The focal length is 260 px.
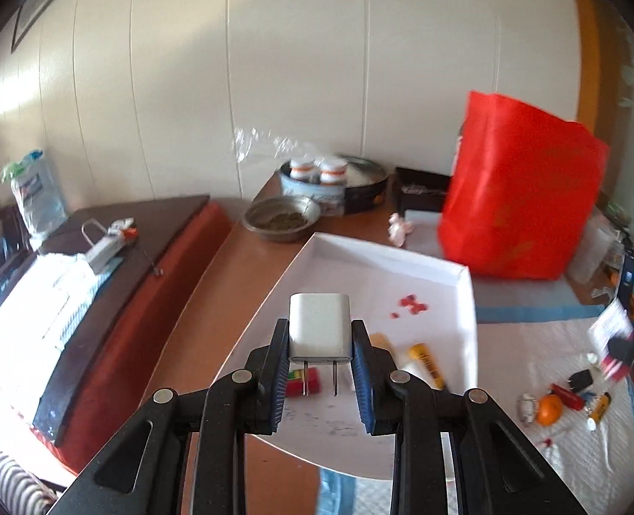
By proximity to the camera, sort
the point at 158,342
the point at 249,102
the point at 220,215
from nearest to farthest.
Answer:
the point at 158,342, the point at 249,102, the point at 220,215

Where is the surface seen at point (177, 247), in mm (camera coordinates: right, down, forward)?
(-365, -28, 617)

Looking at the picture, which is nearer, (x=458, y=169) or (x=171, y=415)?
(x=171, y=415)

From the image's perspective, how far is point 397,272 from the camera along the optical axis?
39.9 centimetres

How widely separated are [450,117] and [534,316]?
0.582 metres

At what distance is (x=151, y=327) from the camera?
1.525 ft

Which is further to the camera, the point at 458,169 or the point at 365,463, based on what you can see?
the point at 458,169

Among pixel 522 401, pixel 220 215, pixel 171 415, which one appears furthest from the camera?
pixel 220 215

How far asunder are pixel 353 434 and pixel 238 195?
800mm

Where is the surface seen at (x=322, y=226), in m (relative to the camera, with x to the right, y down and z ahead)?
(0.010, -0.062, 0.516)

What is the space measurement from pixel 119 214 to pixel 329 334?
3.380 feet

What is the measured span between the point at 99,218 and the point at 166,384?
91.8 cm

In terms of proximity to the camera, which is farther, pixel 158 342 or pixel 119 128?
pixel 119 128

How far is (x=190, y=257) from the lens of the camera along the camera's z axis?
2.098 ft

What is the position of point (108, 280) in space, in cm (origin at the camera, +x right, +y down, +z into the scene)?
(-50.6, 5.0, 48.7)

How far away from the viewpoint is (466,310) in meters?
0.303

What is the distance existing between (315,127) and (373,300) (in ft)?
1.813

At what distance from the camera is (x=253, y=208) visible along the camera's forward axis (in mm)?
503

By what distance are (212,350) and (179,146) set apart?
75.0cm

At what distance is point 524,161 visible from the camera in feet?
0.815

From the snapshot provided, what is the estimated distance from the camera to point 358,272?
0.402m

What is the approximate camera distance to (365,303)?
1.156 ft

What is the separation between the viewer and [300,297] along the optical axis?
4.52 inches
